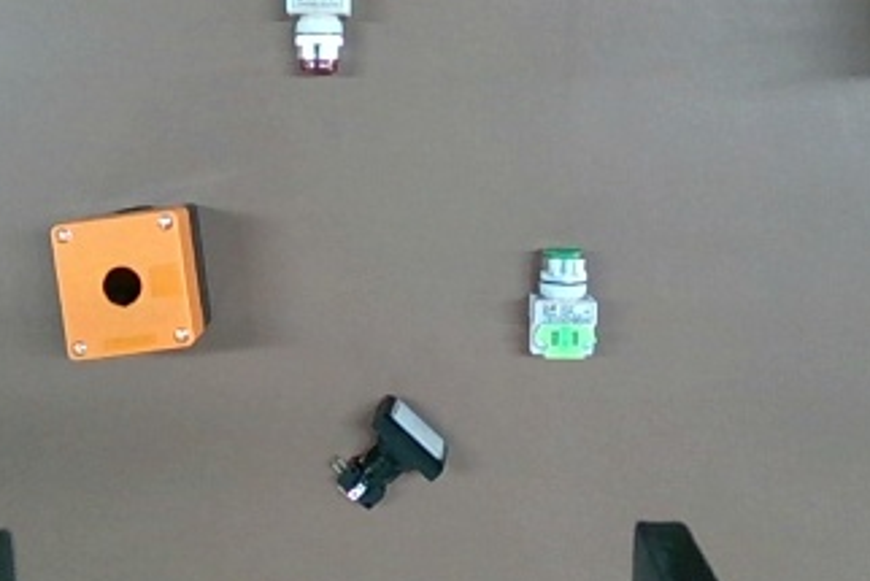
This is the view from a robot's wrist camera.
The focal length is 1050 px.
**Would moving the gripper 200 mm in its pointing direction leave it still before the orange box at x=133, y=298?
(1) Yes
(2) No**
1

**How big is the sideways gap from the hand to the orange box, and which way?
(1) right by 139 mm
(2) left by 139 mm**
2

